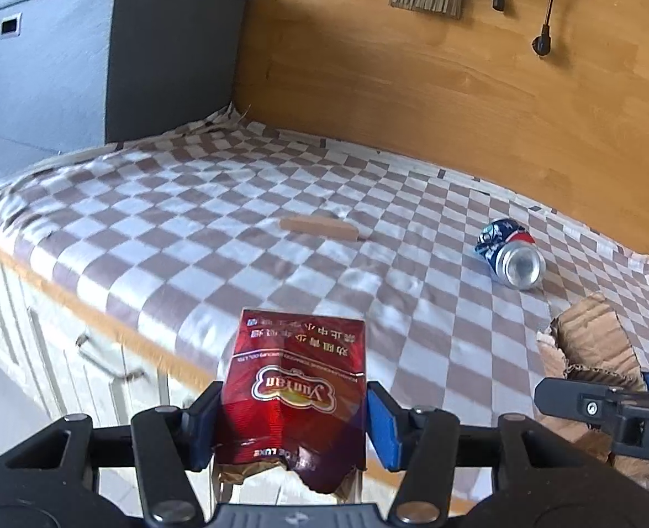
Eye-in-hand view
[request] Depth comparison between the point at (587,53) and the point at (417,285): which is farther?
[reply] The farther one is the point at (587,53).
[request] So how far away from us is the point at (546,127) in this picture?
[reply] Close to 0.651 m.
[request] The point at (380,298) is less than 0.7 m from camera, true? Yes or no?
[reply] Yes
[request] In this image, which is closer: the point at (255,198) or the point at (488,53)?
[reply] The point at (255,198), it seems.
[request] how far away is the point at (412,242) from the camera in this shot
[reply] I'd estimate 0.517 m.
